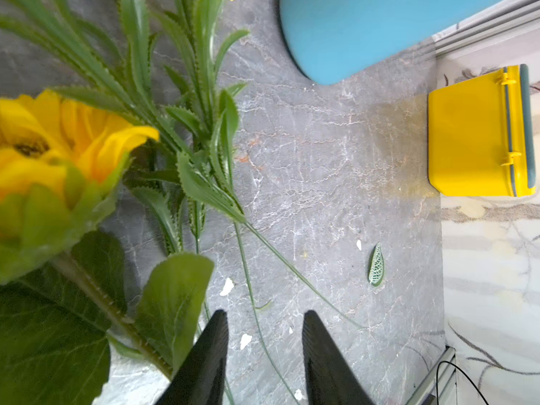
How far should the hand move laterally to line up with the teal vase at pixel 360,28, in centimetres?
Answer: Right 7.0 centimetres
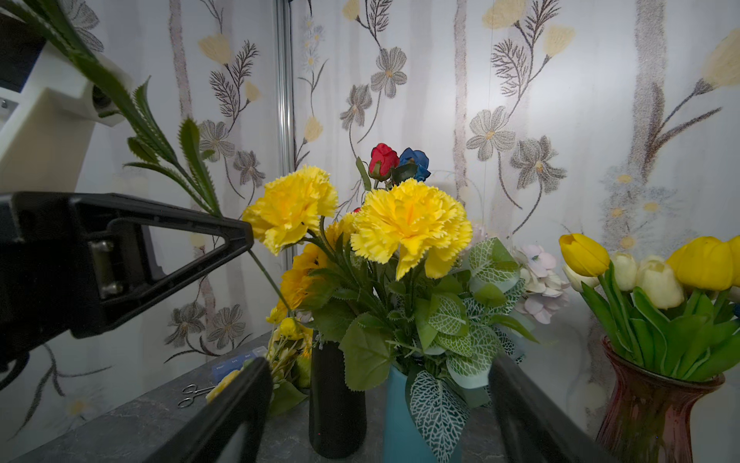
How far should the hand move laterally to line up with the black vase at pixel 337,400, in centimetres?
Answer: Left 6.0 centimetres
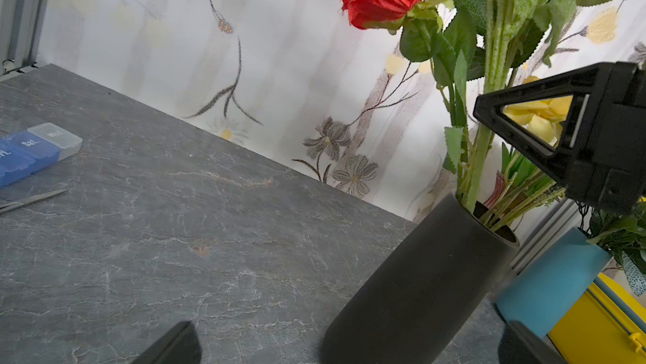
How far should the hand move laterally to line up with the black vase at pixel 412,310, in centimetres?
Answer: Right 5.6 centimetres
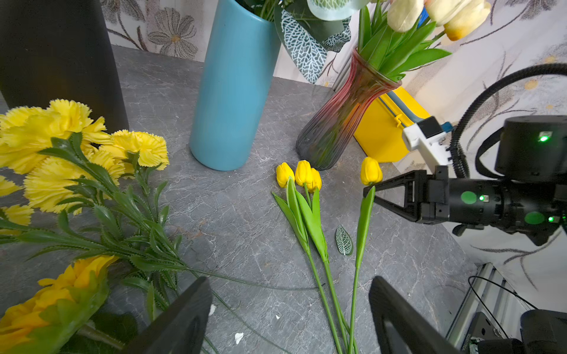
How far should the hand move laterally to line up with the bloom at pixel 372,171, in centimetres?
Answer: Right 13.3 centimetres
